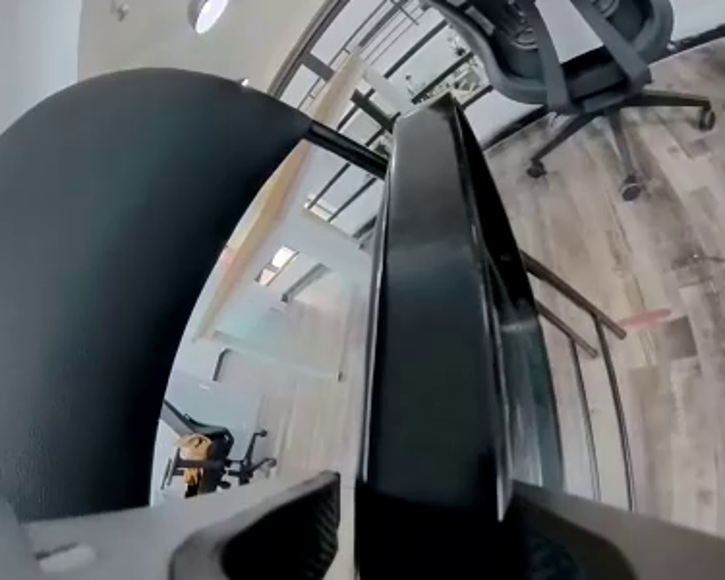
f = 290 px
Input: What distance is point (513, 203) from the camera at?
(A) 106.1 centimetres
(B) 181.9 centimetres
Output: (A) 106.1 centimetres
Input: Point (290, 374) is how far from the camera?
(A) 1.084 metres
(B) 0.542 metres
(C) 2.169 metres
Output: (C) 2.169 metres
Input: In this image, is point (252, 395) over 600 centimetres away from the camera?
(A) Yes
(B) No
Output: (B) No
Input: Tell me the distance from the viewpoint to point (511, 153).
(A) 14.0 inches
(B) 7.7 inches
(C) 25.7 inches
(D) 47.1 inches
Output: (D) 47.1 inches
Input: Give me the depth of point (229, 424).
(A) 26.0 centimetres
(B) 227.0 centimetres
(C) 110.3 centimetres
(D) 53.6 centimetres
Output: (B) 227.0 centimetres
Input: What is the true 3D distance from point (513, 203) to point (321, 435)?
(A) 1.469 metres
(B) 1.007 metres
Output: (A) 1.469 metres
